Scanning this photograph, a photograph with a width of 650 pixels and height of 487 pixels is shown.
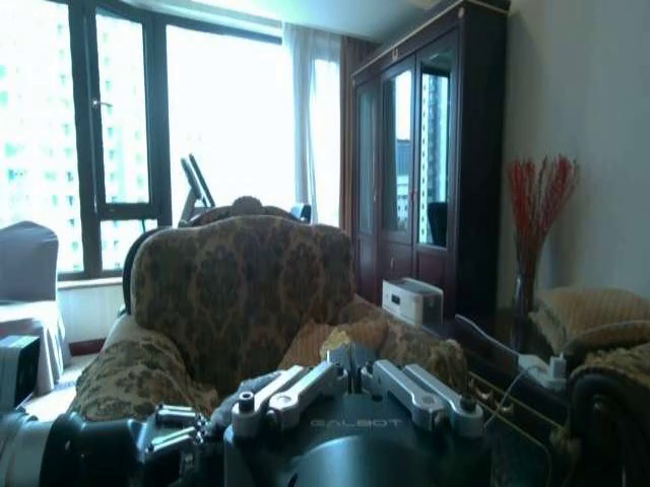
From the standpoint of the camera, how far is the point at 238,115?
146.08 inches

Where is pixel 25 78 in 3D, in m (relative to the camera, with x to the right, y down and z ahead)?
(-2.743, -1.132, 2.930)

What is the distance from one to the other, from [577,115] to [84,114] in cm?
407.1

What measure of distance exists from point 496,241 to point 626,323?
108.6 centimetres

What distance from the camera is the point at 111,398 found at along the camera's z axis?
819 millimetres

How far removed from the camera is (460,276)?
2335 mm

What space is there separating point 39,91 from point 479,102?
3.764 m

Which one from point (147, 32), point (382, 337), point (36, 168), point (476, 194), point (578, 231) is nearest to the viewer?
point (382, 337)

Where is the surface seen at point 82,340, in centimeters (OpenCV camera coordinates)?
(-251.0, 70.6, 328.1)

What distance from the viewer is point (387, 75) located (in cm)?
304.4

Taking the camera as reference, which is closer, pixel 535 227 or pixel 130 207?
pixel 535 227

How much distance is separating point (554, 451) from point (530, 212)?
1144 millimetres

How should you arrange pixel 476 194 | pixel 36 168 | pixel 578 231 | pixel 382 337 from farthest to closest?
pixel 36 168 > pixel 476 194 > pixel 578 231 > pixel 382 337

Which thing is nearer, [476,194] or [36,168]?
[476,194]

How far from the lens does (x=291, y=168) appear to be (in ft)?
12.559

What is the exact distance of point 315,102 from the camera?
3.629 m

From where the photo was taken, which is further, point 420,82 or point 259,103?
point 259,103

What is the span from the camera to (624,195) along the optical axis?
1.766 metres

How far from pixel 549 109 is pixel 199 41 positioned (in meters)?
3.294

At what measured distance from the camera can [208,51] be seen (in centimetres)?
354.1

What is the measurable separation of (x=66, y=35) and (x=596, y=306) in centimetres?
442.3

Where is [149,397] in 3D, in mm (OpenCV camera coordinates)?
(-480, 297, 862)

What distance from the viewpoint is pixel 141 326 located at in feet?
4.182
